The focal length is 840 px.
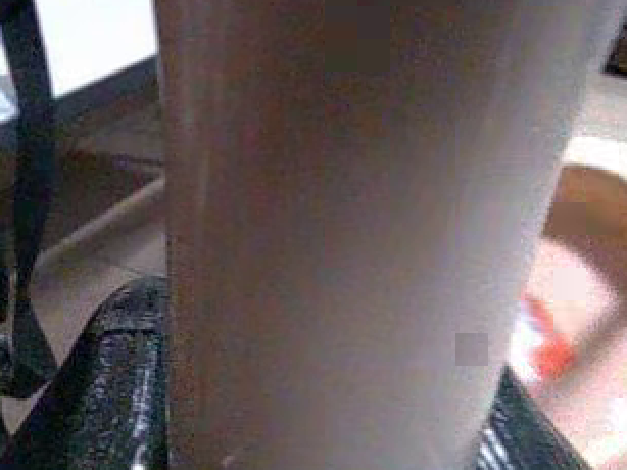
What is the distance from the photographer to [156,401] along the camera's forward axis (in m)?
0.07

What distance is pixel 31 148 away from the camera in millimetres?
398

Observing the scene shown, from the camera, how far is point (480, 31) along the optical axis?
0.187 ft

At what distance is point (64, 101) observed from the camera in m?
0.42

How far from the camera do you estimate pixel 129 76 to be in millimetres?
459

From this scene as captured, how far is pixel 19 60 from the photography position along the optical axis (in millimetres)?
397

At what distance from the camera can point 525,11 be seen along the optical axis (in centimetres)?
5.7

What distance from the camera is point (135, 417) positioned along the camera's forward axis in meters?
0.06

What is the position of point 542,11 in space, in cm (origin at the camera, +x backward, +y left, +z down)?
(-5.8, -1.5, -1.5)

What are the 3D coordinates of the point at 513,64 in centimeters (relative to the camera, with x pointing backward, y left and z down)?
(-5.9, -1.3, -1.2)

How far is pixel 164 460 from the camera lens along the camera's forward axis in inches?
2.40

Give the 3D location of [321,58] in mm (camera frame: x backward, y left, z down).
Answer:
(-57, 0, -12)
